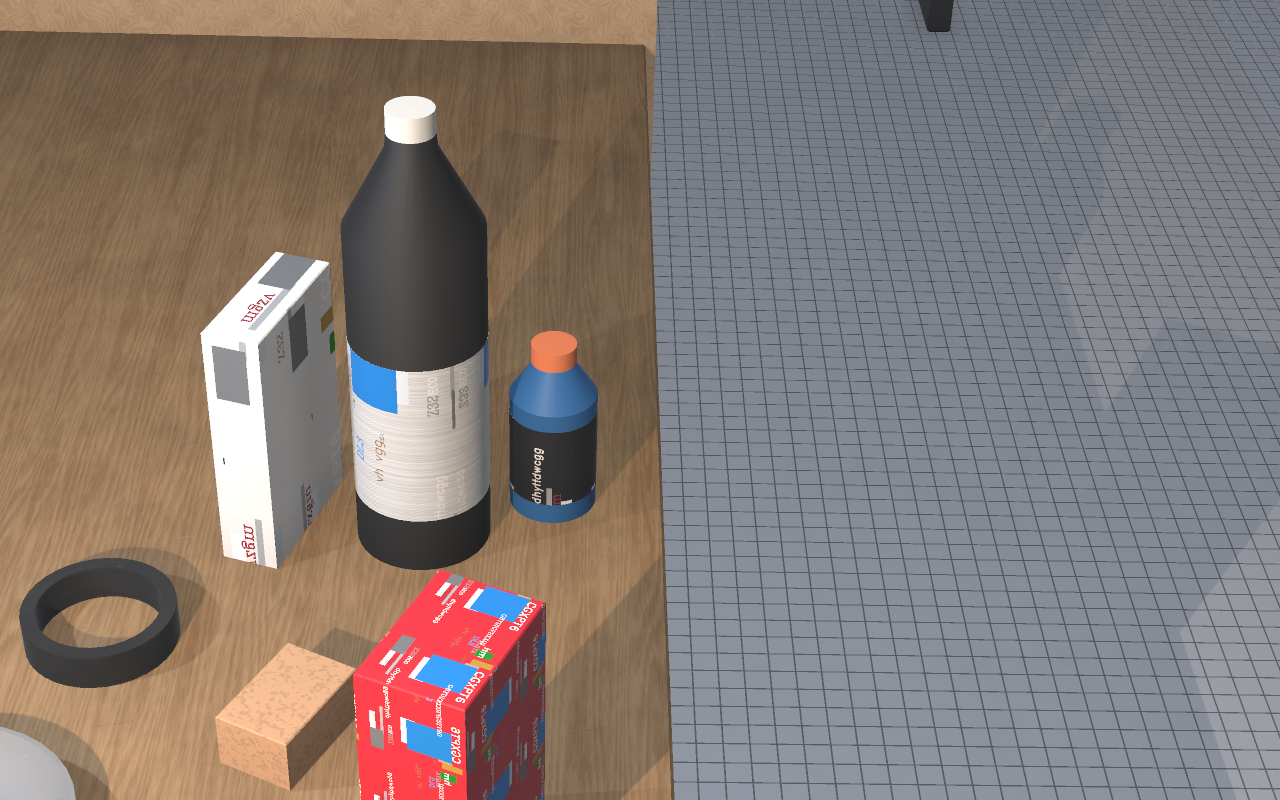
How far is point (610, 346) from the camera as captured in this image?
1.593 m

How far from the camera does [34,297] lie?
1.625 m

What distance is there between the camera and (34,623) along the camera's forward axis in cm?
128.0

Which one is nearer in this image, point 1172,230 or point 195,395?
point 195,395

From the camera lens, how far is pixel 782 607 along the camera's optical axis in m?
2.310

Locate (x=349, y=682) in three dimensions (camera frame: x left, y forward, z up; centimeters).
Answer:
(17.0, 123.4, -16.5)

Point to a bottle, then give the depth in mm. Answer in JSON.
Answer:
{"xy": [553, 433], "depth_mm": 1373}

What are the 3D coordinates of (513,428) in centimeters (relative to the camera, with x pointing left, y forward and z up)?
(8.3, 138.9, -1.9)

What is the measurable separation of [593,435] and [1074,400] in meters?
1.387

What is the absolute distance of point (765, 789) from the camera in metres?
2.082

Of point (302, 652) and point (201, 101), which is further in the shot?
point (201, 101)

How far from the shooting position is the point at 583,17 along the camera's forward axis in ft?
6.595

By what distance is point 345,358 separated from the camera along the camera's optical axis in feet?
5.148

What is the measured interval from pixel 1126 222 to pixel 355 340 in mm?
1960

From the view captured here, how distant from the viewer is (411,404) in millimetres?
1295

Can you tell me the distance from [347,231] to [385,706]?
33.5 cm

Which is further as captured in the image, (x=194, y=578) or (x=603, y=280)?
(x=603, y=280)

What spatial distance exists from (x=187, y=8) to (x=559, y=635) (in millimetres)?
932
